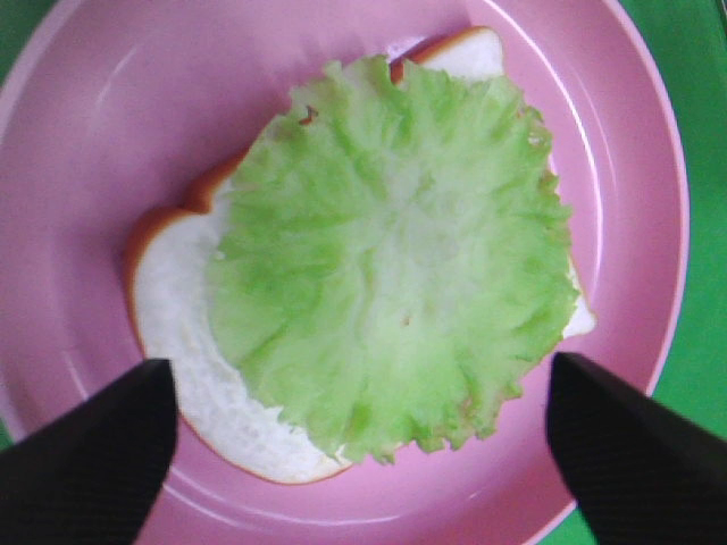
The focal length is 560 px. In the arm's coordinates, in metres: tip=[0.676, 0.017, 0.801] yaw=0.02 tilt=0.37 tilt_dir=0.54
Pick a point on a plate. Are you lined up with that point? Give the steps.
Plate: at (130, 95)
Going straight down, the gripper lands at: (314, 338)
Error right in the picture ≈ -0.045 m
Error up in the picture ≈ 0.064 m
Picture right, in the arm's axes = (cos(yaw), sin(yaw)) = (cos(0.02), sin(0.02)) = (1.000, 0.020)
Picture up, in the arm's axes = (-sin(yaw), cos(yaw)) = (-0.020, 1.000)
Move = error right × picture right + error up × picture up = -0.045 × (1.000, 0.020) + 0.064 × (-0.020, 1.000) = (-0.046, 0.063) m
Goal = tip + move = (0.676, 0.017) + (-0.046, 0.063) = (0.630, 0.080) m
Length of the move = √((-0.046)² + 0.063²) = 0.078 m
Lined up (within 0.02 m)? 0.078 ≥ 0.02, so no
